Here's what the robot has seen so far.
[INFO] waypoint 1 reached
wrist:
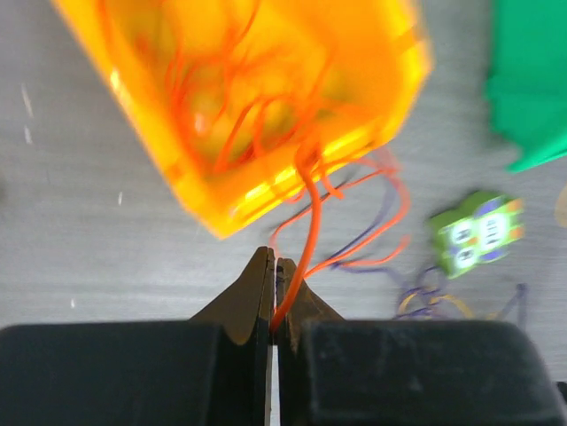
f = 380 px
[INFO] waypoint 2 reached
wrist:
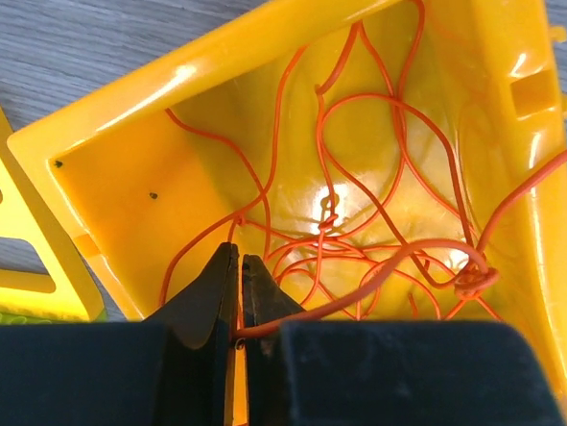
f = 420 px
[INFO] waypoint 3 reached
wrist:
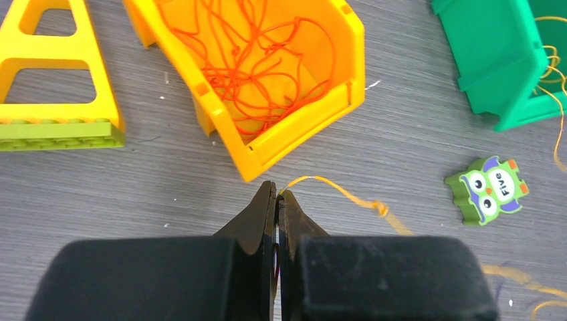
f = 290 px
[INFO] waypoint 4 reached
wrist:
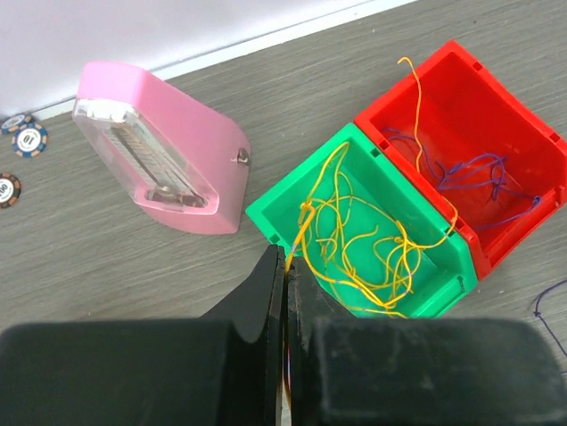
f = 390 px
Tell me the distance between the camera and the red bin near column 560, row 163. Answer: 32 centimetres
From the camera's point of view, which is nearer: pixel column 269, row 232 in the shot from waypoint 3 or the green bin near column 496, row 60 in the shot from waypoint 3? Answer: pixel column 269, row 232 in the shot from waypoint 3
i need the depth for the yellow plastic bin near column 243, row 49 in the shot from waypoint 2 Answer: 9 centimetres
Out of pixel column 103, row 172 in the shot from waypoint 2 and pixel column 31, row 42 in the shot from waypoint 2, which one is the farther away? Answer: pixel column 31, row 42 in the shot from waypoint 2
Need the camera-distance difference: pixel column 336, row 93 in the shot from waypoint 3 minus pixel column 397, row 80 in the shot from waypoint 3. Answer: -7 centimetres
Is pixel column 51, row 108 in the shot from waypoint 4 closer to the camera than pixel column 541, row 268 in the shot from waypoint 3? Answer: no
